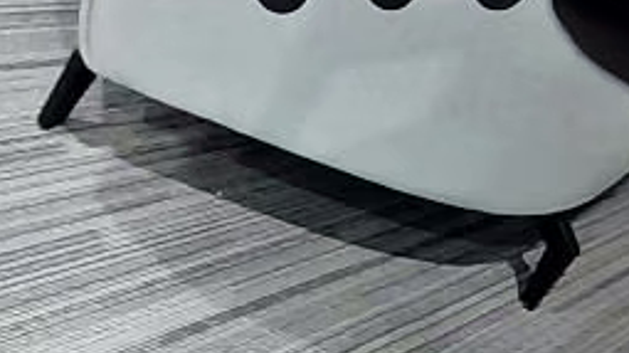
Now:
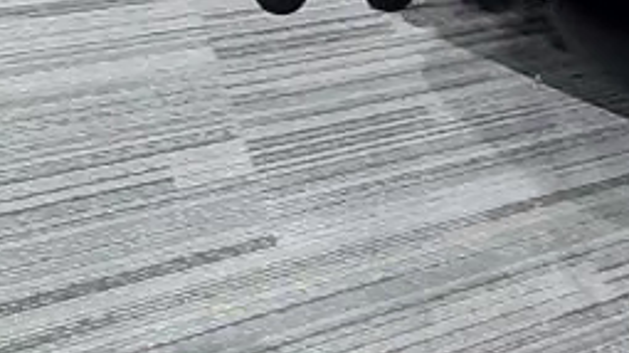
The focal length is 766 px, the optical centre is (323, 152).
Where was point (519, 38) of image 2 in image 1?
[201, 155]
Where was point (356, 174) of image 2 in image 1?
[9, 312]
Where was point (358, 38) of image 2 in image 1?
[23, 161]
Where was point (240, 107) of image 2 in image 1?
out of view
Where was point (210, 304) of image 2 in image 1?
out of view
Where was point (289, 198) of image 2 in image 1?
out of view
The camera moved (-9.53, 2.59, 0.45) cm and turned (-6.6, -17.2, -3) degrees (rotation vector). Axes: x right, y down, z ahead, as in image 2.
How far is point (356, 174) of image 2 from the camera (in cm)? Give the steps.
In image 1: (9, 312)
Lens distortion: small
Without the rotation = (9, 312) rotated by (6.6, 17.2, 3) degrees = (253, 204)
Disparity in x = 253 − 356 = -103 px
Pixels from centre = 253 − 323 = -70 px
Depth = (focal length × move right − pixels from centre × move ahead) / disparity = (766 × (-9.53) − (-70) × 0.45) / (-103) = (-7299.98 − (-31.5)) / (-103) = -7268.48 / (-103) = 70.6 cm
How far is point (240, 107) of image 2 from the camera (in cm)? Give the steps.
In image 1: out of view, so can't triangulate
Depth ≈ 71.0 cm
